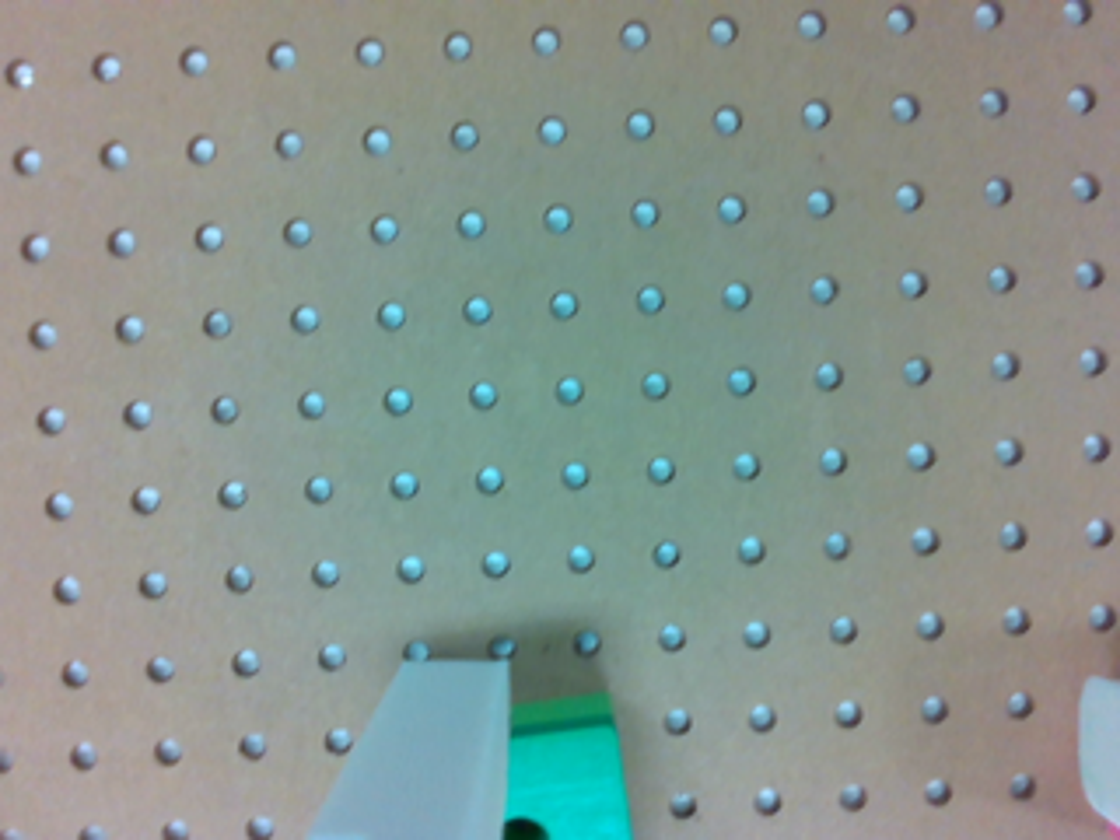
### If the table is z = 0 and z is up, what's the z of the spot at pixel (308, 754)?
0 mm

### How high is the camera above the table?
314 mm

